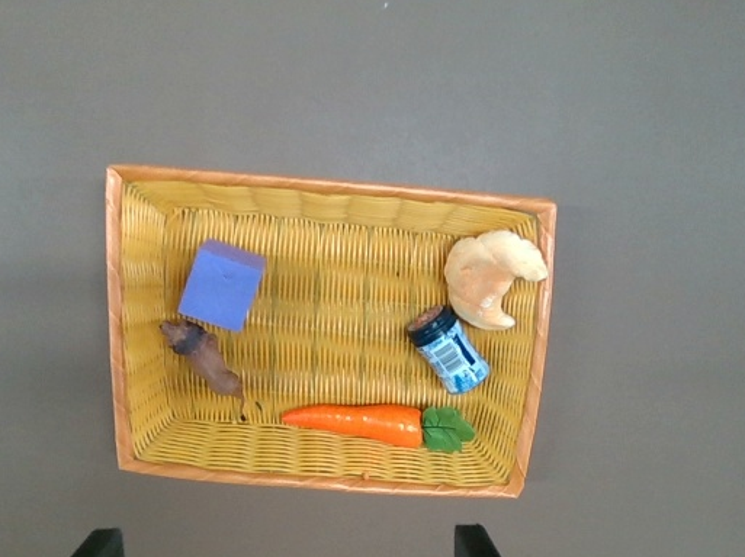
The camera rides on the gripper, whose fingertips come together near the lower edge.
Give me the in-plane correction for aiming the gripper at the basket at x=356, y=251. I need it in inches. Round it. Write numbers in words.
right by two inches; up by four inches
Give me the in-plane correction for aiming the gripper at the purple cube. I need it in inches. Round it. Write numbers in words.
left by three inches; up by three inches
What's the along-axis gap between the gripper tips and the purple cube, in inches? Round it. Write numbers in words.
thirteen inches
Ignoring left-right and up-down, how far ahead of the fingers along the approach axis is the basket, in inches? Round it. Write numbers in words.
sixteen inches
